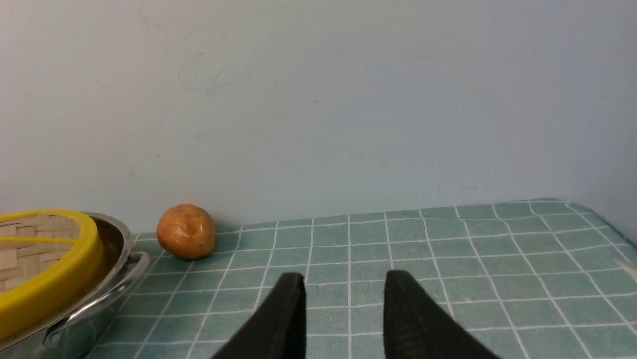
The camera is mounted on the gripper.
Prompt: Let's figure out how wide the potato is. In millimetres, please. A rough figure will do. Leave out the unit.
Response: 72

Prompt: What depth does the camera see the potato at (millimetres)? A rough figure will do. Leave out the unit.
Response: 529

